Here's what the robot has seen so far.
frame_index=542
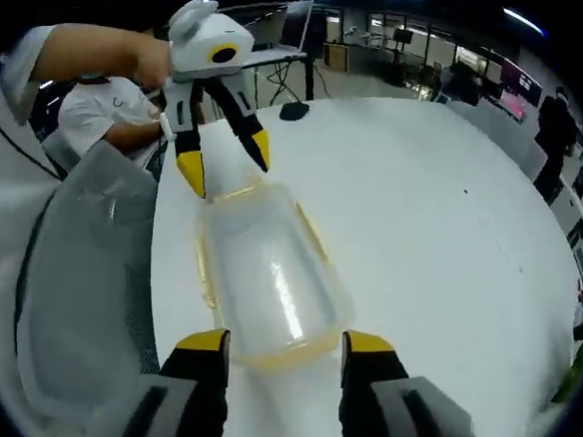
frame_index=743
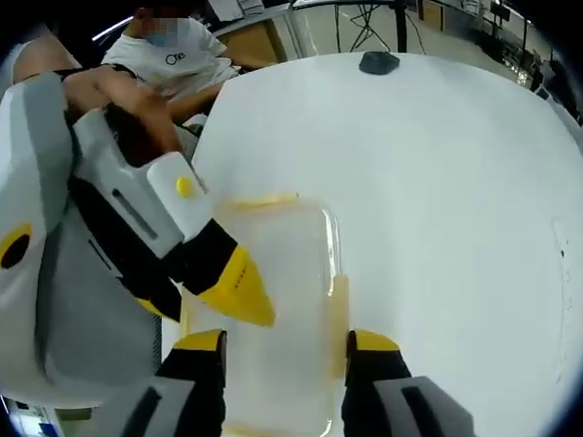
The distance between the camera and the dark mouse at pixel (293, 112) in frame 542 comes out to 49.1 cm.
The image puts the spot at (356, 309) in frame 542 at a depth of 21.3 cm.
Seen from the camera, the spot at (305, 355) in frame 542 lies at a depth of 18.4 cm.
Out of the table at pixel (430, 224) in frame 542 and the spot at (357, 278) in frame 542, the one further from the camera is the table at pixel (430, 224) in frame 542.
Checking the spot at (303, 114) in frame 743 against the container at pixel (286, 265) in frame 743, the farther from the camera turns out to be the spot at (303, 114) in frame 743.
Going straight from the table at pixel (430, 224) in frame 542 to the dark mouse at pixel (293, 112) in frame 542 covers 41.0 cm.
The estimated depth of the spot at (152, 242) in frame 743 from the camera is 6.8 cm.
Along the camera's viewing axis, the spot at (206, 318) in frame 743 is 19.9 cm out.
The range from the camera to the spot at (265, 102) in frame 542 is 235.6 cm.
